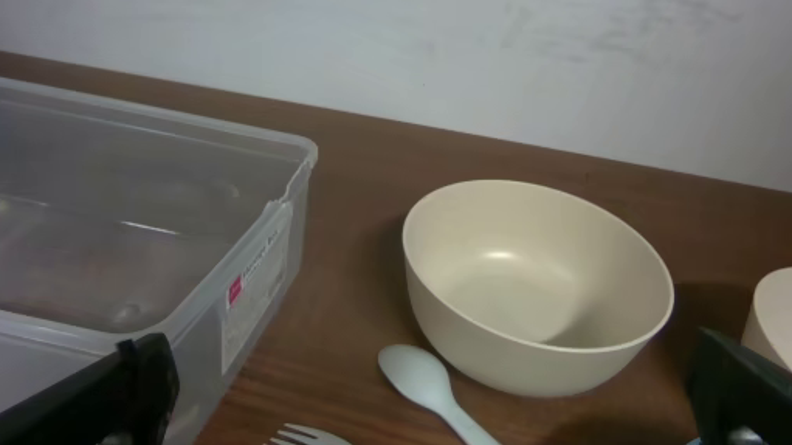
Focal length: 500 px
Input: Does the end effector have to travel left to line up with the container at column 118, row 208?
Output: Yep
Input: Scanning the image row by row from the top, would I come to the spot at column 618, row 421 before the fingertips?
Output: Nope
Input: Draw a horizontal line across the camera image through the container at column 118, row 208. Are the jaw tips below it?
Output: Yep
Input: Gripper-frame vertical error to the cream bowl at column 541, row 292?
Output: 0.164 m down
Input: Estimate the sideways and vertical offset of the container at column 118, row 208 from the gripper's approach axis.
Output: 0.230 m left; 0.109 m down
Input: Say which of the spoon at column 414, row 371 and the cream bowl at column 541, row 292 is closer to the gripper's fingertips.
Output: The spoon
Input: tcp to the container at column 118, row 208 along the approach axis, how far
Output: Approx. 0.262 m
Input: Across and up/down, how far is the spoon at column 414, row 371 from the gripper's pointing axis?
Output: 0.003 m left; 0.154 m down
